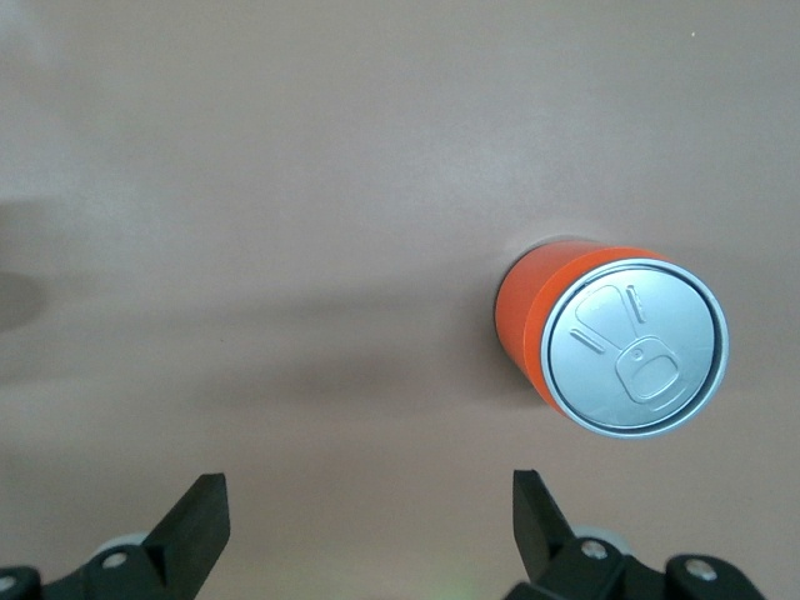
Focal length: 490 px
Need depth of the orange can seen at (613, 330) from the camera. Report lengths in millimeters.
The orange can seen at (613, 330) sits about 427 mm away.

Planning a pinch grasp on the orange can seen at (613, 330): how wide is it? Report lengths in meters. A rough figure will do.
The orange can seen at (613, 330): about 0.16 m.

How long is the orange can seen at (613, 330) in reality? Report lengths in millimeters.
242 mm.

